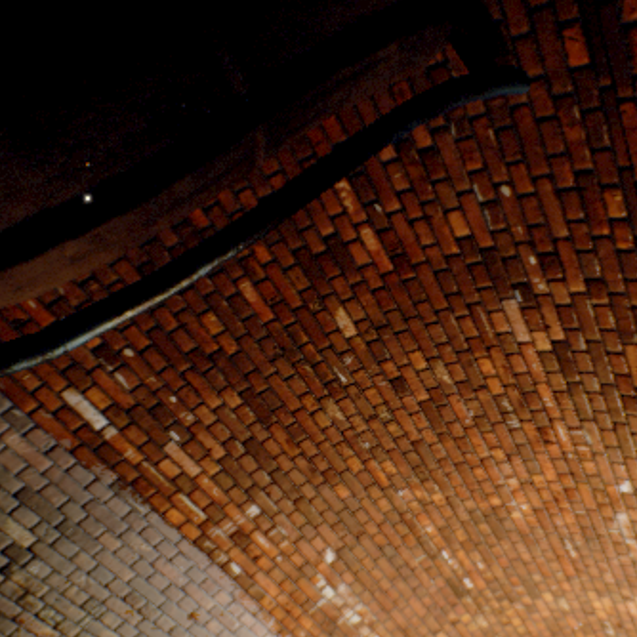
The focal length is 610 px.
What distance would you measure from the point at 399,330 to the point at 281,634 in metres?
2.65

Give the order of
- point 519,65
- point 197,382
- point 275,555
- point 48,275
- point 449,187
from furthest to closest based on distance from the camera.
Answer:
point 275,555 > point 197,382 > point 449,187 > point 519,65 > point 48,275

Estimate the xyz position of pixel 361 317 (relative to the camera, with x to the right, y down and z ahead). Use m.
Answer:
(0.26, 0.01, 3.48)

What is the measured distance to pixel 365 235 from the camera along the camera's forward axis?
3.17m

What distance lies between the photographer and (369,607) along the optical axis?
4.73 metres

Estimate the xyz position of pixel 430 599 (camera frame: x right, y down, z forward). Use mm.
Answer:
(949, 2392, 4887)

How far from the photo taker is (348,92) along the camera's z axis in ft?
7.72

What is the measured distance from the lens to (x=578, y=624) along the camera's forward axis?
16.5ft

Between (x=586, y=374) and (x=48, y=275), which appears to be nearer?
(x=48, y=275)

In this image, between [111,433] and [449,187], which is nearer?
[449,187]

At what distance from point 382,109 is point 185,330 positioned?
1591mm

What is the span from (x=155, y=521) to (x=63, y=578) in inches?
23.8

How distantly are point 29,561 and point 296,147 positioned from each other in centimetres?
277

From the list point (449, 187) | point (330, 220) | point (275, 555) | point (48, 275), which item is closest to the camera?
point (48, 275)

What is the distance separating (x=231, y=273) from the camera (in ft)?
11.1

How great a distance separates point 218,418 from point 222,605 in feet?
4.86

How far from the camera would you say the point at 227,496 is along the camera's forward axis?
3.95m

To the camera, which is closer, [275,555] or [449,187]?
[449,187]

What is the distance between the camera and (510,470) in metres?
3.99

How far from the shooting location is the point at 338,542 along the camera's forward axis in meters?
4.38

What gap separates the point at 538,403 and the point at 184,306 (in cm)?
211

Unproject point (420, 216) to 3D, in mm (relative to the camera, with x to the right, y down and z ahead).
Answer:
(508, -482, 3006)

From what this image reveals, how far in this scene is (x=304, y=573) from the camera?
438 centimetres
